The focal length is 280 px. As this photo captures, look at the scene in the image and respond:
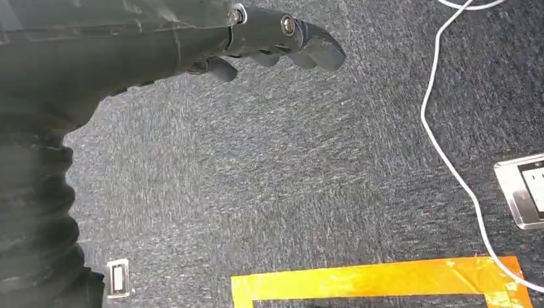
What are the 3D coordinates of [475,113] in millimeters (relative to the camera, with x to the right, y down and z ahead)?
(399, -80, 537)

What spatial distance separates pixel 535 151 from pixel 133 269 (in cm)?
125.8

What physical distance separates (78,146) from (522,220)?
1818 mm

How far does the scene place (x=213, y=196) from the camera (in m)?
0.90

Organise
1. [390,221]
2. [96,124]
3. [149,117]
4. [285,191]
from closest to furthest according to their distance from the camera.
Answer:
[390,221], [285,191], [149,117], [96,124]

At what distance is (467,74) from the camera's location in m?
0.56

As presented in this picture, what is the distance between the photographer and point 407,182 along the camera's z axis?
58.8cm

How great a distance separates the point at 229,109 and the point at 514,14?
2.397 feet

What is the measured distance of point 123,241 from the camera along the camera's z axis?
45.57 inches

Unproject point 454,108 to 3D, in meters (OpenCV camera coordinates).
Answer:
(0.371, -0.092, 0.559)

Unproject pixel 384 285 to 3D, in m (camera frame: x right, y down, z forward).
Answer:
(0.238, 0.279, 0.582)

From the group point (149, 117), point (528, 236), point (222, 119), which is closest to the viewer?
point (528, 236)

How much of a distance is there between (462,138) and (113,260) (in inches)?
51.41

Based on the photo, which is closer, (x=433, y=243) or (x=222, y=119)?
(x=433, y=243)

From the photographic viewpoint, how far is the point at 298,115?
30.27 inches

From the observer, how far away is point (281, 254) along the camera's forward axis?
0.73 meters

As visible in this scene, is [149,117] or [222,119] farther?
[149,117]

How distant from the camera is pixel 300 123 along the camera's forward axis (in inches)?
29.97

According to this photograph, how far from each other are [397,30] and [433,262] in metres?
0.52

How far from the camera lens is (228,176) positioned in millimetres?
881

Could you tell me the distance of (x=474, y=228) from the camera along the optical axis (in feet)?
1.67

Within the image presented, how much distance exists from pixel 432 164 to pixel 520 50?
261mm

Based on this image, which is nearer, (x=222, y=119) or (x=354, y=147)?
(x=354, y=147)
